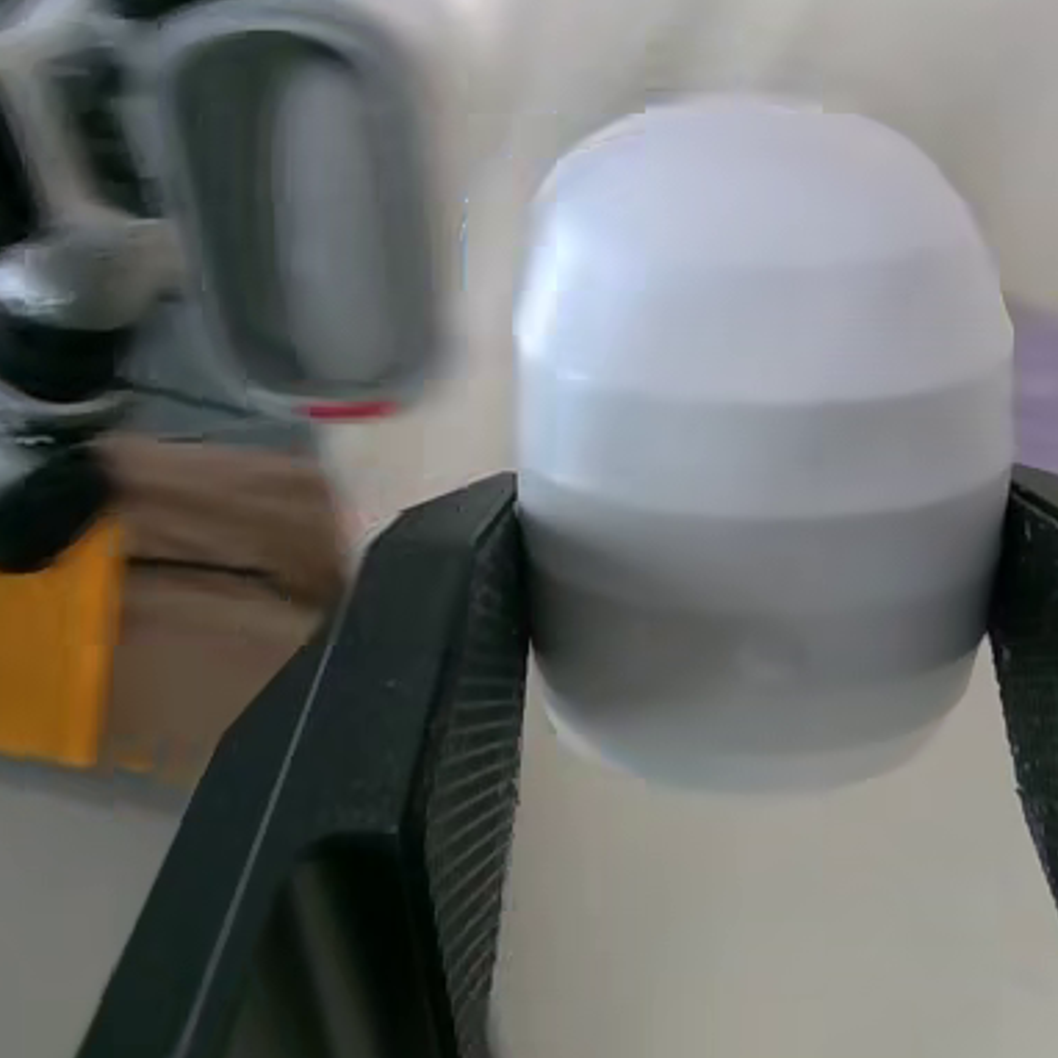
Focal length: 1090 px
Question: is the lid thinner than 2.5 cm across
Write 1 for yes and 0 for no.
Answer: 0

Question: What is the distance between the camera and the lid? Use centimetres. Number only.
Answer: 8.0

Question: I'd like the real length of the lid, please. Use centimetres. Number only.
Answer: 5.7

